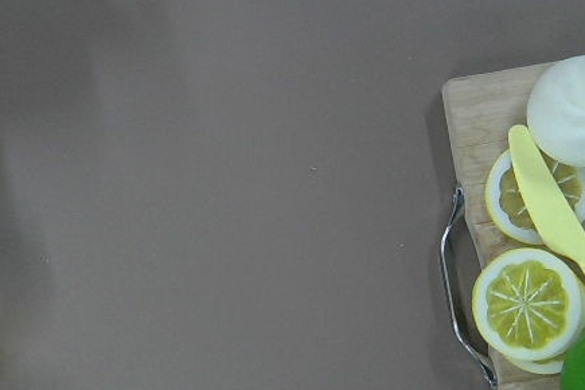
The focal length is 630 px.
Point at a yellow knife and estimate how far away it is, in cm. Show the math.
Location: (558, 226)
Edge pixels: (554, 251), (584, 232)
Apparent span = √((584 - 554)² + (251 - 232)²) = 36 px
True span ≈ 1.9 cm
Depth = focal length × true span / apparent span = 630 × 1.9 / 36 = 33.2 cm
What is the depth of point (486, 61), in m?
0.376
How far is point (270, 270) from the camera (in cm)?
37.6
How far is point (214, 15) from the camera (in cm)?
38.9
